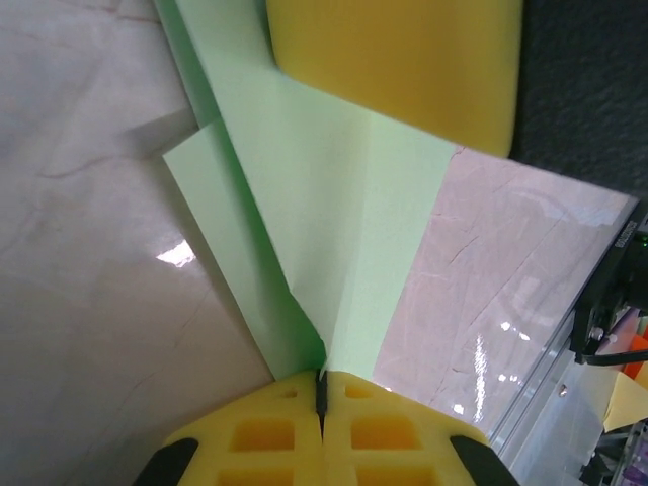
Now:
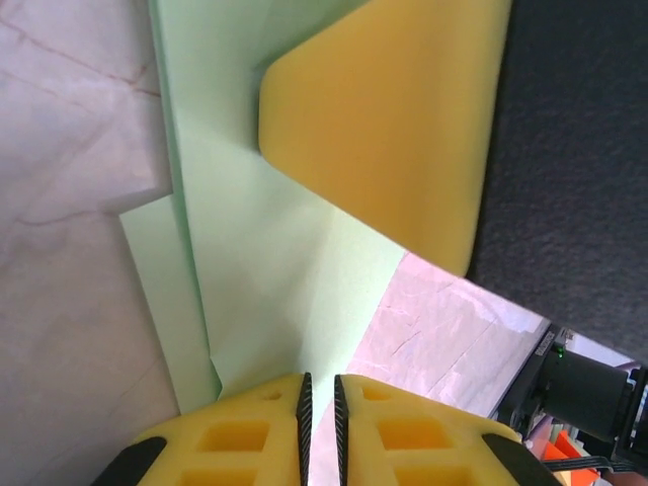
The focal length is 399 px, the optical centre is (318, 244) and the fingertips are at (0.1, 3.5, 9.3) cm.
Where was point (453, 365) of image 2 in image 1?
[519, 267]
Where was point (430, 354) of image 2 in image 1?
[492, 259]
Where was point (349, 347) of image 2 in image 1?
[406, 260]
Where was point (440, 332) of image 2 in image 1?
[501, 235]
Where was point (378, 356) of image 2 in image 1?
[434, 267]
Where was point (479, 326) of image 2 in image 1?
[545, 224]
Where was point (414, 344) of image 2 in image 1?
[473, 250]
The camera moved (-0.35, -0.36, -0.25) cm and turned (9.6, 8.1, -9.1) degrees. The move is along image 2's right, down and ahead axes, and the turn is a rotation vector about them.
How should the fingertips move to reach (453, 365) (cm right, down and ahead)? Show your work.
Match in image 1: (519, 267)
Lens distortion: small
With the camera's turn undone = (519, 267) rotated by (-9.6, -8.1, 9.1) degrees = (446, 358)
Disparity in x = 446 - 453 = -7 px, too small to triangulate
Depth by eye: about 18.4 cm
Right of the camera = (x - centre x) * depth / focal length = (453 - 318) * 18.4 / 399 = 6.2 cm
Down from the camera = (y - centre y) * depth / focal length = (365 - 244) * 18.4 / 399 = 5.6 cm
From the fingertips = (right, down, depth) - fingertips = (6.2, 5.6, 18.4) - (0.1, 3.5, 9.3) = (6.1, 2.1, 9.1) cm
Would the fingertips close on that exact spot? no
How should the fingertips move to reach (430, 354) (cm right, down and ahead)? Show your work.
Match in image 1: (492, 259)
Lens distortion: small
With the camera's turn undone = (492, 259) rotated by (-9.6, -8.1, 9.1) degrees = (422, 347)
Disparity in x = 422 - 430 = -8 px, too small to triangulate
Depth by eye: about 15.9 cm
Right of the camera = (x - centre x) * depth / focal length = (430 - 318) * 15.9 / 399 = 4.5 cm
Down from the camera = (y - centre y) * depth / focal length = (354 - 244) * 15.9 / 399 = 4.4 cm
From the fingertips = (right, down, depth) - fingertips = (4.5, 4.4, 15.9) - (0.1, 3.5, 9.3) = (4.4, 0.9, 6.6) cm
Would the fingertips close on that exact spot? no
